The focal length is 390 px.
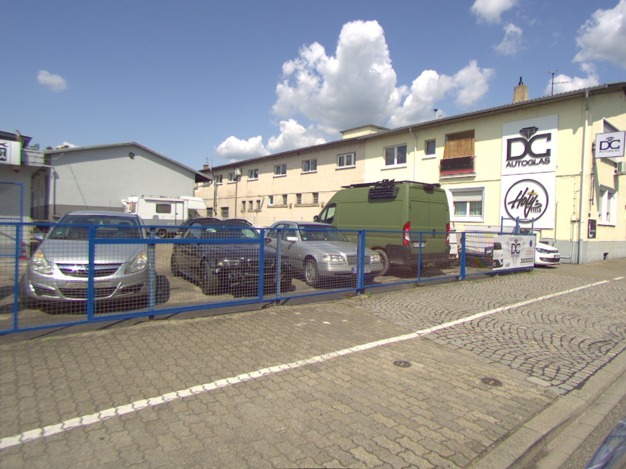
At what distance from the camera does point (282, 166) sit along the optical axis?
34731 millimetres

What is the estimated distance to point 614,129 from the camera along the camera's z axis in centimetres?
1585

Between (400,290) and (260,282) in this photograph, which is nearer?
(260,282)

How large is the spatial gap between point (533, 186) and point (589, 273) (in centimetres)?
628

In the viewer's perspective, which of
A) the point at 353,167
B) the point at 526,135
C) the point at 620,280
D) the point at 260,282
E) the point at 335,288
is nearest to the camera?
the point at 260,282

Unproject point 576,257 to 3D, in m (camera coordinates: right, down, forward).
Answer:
(11.52, 0.97, 16.76)

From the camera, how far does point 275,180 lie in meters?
35.1

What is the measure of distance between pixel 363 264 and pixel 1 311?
19.1ft

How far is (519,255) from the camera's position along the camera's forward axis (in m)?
12.3

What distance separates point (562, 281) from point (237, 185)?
3385cm

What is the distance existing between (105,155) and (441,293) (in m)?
30.2

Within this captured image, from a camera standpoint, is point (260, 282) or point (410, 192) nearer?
point (260, 282)

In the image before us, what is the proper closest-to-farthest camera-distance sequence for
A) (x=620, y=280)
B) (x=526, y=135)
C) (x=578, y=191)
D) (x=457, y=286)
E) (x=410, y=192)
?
(x=457, y=286) → (x=410, y=192) → (x=620, y=280) → (x=578, y=191) → (x=526, y=135)

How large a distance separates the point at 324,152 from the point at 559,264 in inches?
722

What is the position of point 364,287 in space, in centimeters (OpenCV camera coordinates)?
(105, 106, 798)

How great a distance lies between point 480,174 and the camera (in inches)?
796

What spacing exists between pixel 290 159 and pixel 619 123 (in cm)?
2240

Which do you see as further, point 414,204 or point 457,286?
point 414,204

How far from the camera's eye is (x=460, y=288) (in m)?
8.90

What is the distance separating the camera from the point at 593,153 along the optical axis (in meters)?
16.3

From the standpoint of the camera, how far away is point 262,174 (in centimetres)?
3671

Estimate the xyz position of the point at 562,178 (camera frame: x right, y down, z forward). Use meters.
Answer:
(11.23, -2.45, 17.22)

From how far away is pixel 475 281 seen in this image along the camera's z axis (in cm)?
993
